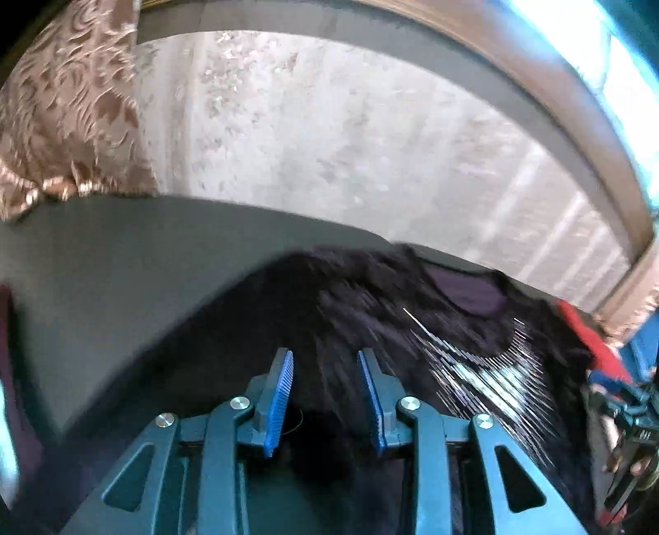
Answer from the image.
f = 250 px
Input: At which pixel can you see the grey table, and how far away, in centimetres?
Output: x=136, y=264, 19.4 centimeters
Input: Does the point at x=459, y=198 fall at a range of less than 50 centimeters from the camera? Answer yes or no.
Output: Yes.
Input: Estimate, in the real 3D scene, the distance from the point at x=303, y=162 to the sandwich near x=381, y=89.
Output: Not in this picture.
Input: How far do you reckon the point at x=510, y=217 is from the point at x=494, y=172?
Output: Roughly 10.1 centimeters.
